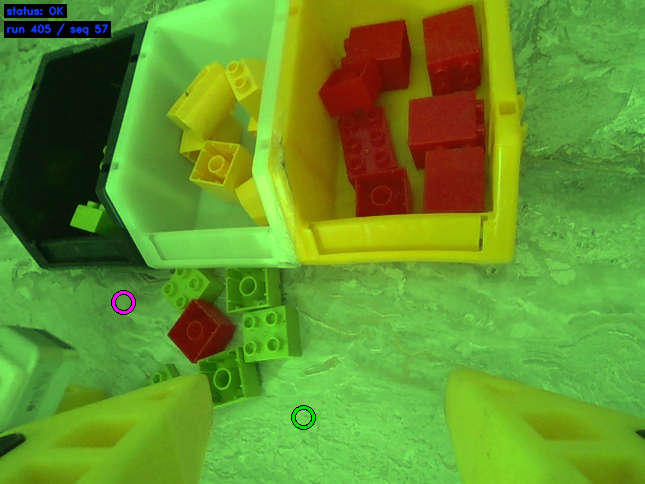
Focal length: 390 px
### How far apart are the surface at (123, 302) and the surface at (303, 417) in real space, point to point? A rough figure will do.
185mm

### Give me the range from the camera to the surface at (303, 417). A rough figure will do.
244mm

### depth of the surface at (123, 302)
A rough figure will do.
326mm

